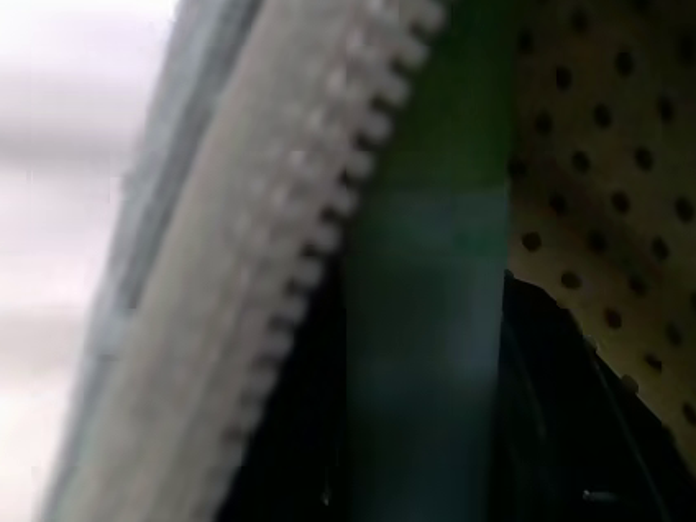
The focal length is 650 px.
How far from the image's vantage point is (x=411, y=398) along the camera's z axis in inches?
2.74

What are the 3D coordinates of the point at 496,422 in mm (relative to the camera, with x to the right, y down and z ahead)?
(16, 17, 70)

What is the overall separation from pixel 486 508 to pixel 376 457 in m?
0.013

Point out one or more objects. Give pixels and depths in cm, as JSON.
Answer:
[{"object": "green marker", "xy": [427, 329], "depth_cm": 6.8}]

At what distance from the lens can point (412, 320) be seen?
0.067 m

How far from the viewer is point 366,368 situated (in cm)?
6.9

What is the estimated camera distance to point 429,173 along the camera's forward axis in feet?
0.207

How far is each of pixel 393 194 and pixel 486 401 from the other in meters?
0.025

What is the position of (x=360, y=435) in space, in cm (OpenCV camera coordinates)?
(0.1, 1.9, 7.0)

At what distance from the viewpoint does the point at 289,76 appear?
53mm

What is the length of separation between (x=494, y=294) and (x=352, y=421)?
2.0cm

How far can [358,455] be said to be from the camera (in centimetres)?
7.0

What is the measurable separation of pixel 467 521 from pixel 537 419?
1.6 cm

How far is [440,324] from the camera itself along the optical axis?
2.65 inches

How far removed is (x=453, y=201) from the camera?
0.209 feet
